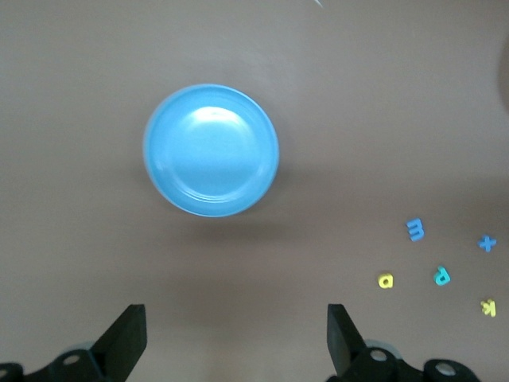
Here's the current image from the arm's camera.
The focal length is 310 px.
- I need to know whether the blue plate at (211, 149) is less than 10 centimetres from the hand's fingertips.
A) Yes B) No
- B
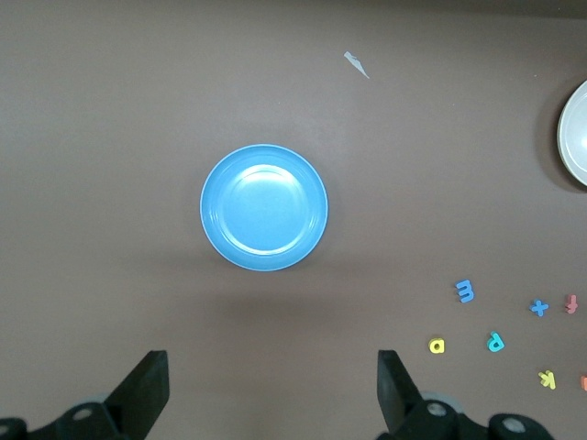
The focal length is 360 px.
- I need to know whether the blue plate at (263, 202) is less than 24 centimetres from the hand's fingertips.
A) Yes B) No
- B
